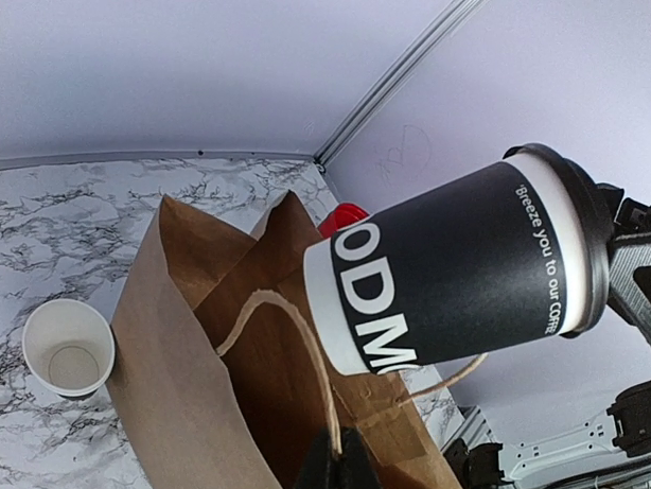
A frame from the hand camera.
What's the depth to pixel (538, 196)?
[1] 5.0 centimetres [2] 10.9 centimetres [3] 1.1 centimetres [4] 2.3 centimetres
Answer: [2] 10.9 centimetres
how far away is pixel (29, 217) from pixel (590, 50)
[1] 179.5 centimetres [2] 96.8 centimetres [3] 332.7 centimetres
Answer: [2] 96.8 centimetres
Need depth of pixel (427, 476) from the camera.
[1] 10.5 centimetres [2] 19.9 centimetres
Answer: [2] 19.9 centimetres
Guess how far pixel (449, 446) is from the lens.
[1] 59.8 centimetres [2] 97.2 centimetres
Answer: [1] 59.8 centimetres
Camera distance of pixel (590, 50)?
[1] 24.9 centimetres [2] 89.4 centimetres [3] 47.2 centimetres [4] 13.1 centimetres
Answer: [3] 47.2 centimetres
Could you estimate how far pixel (83, 201) is from the camera?
[1] 74.2 centimetres [2] 45.8 centimetres
Answer: [2] 45.8 centimetres
